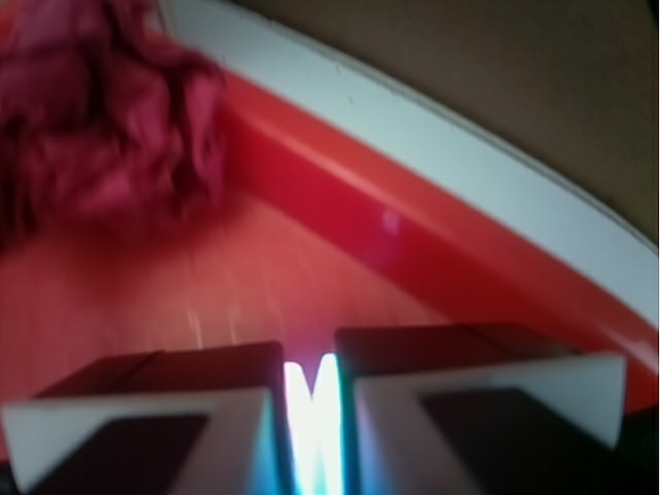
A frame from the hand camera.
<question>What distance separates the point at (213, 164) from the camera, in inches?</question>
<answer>3.1</answer>
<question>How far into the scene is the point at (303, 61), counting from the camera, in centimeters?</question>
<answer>10.0</answer>
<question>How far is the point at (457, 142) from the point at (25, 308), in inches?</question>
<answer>4.6</answer>
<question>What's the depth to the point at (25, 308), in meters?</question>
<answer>0.066</answer>
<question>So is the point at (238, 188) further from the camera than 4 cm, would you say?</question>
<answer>Yes</answer>
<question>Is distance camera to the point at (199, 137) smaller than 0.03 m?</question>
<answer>No</answer>
